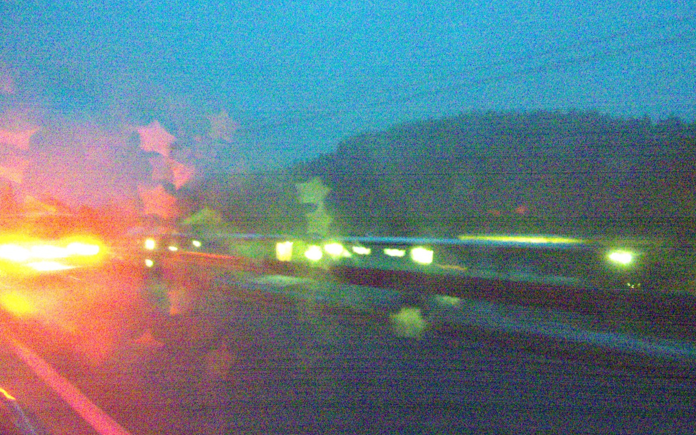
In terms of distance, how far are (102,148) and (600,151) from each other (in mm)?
18577

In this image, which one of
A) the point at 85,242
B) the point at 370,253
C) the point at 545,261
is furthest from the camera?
the point at 370,253

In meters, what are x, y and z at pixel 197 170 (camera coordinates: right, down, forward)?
(-1.22, -0.37, 3.25)

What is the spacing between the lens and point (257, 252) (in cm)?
4709

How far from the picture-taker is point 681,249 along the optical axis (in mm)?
14110

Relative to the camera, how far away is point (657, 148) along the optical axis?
17.7 metres

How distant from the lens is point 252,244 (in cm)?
4663

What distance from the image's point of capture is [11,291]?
846 centimetres

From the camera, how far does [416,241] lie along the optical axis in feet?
137

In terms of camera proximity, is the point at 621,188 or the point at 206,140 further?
the point at 621,188

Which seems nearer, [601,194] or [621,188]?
[601,194]

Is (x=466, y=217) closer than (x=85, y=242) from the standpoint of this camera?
No

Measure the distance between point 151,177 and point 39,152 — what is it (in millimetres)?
1006

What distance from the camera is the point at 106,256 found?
9.28m

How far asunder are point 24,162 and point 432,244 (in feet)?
110

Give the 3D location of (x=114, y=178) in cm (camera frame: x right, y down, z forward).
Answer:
(-200, -32, 344)

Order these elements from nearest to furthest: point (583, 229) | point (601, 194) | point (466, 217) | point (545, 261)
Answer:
point (601, 194), point (583, 229), point (466, 217), point (545, 261)

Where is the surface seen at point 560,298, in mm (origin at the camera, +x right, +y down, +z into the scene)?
(14175, 5224, 27123)

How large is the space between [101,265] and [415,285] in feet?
94.1

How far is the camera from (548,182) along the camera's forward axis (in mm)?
19163

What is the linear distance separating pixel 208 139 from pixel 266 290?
2443 centimetres

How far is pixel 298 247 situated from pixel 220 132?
1929 inches

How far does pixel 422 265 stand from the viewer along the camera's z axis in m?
34.9
